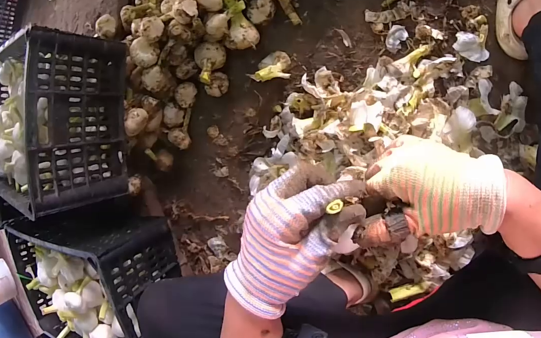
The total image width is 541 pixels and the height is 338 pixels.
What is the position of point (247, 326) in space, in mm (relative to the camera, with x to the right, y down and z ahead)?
(-26, 138, 248)

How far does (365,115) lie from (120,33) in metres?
0.625

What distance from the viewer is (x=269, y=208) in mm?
224

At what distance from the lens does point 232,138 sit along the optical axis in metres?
0.655

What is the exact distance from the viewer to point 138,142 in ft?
2.087

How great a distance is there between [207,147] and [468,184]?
0.567m

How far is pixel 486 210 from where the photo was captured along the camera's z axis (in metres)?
0.182

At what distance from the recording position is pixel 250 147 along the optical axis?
25.09 inches

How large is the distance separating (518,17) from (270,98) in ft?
1.684

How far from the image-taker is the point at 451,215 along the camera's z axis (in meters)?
0.195

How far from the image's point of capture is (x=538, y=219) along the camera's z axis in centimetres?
16.8

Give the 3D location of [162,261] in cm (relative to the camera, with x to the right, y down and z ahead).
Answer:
(-23.3, 19.4, 60.6)

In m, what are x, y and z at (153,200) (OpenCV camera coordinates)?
(-0.267, 0.076, 0.666)

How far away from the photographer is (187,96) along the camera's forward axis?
0.630m

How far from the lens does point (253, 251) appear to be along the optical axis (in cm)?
22.8
